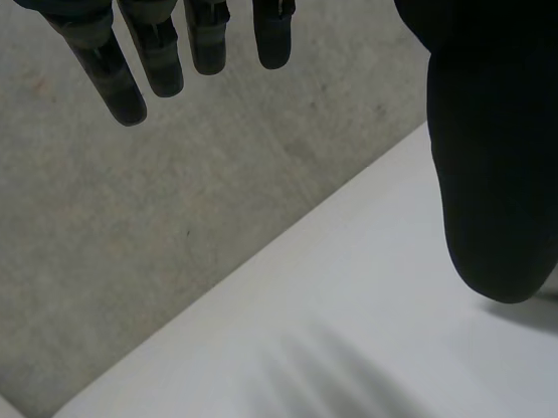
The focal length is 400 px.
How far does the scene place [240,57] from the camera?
666mm

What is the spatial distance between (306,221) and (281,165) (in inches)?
4.29

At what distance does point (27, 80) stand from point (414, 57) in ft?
2.186

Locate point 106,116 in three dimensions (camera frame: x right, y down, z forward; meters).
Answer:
(-0.263, -0.142, 0.607)

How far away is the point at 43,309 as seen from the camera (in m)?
0.599

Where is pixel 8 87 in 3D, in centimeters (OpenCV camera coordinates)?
(-38.2, -17.1, 56.6)

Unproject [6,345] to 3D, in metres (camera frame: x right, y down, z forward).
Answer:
(-0.405, 0.203, 0.586)

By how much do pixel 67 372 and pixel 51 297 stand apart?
0.122 m

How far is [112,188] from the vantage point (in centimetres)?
61.7

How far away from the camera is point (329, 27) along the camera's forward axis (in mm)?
711

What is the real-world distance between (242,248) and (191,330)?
0.170 meters

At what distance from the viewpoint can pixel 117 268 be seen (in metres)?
0.627

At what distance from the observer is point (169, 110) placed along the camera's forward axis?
25.05 inches

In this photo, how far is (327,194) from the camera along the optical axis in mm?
729

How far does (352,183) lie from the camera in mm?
726

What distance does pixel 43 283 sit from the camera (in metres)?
0.596

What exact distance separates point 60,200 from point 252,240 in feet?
1.003

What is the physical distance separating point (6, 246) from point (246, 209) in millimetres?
363
